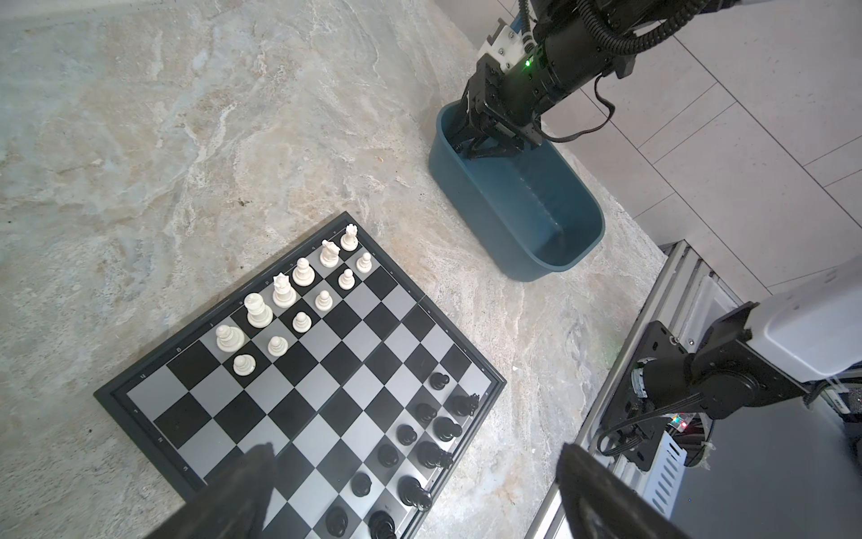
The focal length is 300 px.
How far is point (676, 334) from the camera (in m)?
0.47
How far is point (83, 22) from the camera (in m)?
0.34
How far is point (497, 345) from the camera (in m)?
0.36
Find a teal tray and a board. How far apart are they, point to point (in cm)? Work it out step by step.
Teal tray: pixel (490, 234), depth ≈ 38.9 cm
Board: pixel (326, 396), depth ≈ 26.7 cm
Difference across the image ≈ 23.2 cm
Depth difference = 38.9 - 26.7 = 12.2 cm
Straight-line distance = √(difference across the image² + depth difference²) = √(23.2² + 12.2²) = 26.2 cm
